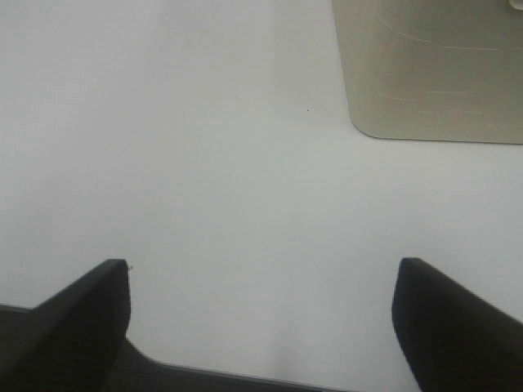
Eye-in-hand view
Q: How far must the end effector move forward until its tips are level with the beige bin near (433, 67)?
A. 21.6 centimetres B. 43.7 centimetres
A: A
Q: Should the end effector go left or right so it's aligned with the beige bin?
A. right B. left
A: A
